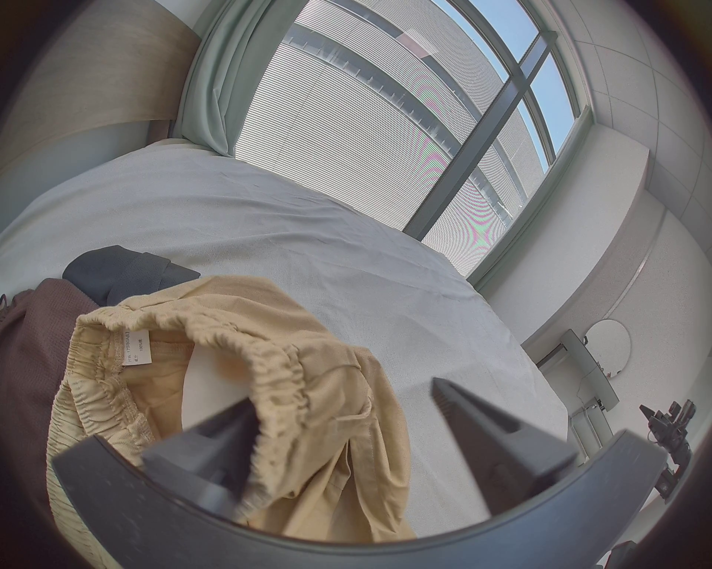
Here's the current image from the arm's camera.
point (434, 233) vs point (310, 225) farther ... Point (434, 233)
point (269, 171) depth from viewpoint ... 78.9cm
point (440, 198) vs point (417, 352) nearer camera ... Point (417, 352)
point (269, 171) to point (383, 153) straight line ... 65.3cm
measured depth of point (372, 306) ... 37.6cm
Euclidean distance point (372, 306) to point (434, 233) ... 127.7cm
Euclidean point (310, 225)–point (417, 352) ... 42.0cm
